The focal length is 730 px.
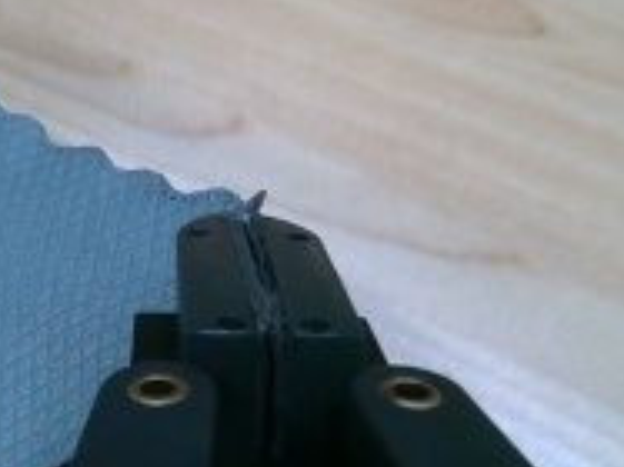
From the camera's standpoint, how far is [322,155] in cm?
16.5

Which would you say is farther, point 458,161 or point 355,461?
point 458,161

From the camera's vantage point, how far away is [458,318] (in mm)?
148

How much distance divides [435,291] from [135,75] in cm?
8.7

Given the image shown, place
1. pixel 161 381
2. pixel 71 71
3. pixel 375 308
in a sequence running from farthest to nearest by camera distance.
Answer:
1. pixel 71 71
2. pixel 375 308
3. pixel 161 381

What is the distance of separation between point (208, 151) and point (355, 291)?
4.6cm

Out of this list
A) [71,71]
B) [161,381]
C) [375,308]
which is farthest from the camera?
[71,71]

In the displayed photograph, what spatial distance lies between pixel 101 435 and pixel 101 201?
64mm

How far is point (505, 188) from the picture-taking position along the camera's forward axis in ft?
0.54

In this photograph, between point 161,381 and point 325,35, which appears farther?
point 325,35

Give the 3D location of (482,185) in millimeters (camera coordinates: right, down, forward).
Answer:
(35, -10, 164)

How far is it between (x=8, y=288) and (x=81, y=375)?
0.02 meters

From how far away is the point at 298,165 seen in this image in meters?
0.16

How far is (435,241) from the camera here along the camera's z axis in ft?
0.51

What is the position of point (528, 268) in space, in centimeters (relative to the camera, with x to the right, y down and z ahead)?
(4.2, 0.7, 15.4)

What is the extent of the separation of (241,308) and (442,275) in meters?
0.08

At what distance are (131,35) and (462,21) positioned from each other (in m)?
0.08

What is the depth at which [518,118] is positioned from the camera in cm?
17.3

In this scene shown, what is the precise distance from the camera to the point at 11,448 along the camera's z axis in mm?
103

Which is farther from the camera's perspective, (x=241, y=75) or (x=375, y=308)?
(x=241, y=75)

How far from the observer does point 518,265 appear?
155 millimetres

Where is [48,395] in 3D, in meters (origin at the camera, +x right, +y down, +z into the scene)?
(-0.041, 0.025, 0.107)

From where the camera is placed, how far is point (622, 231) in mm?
160
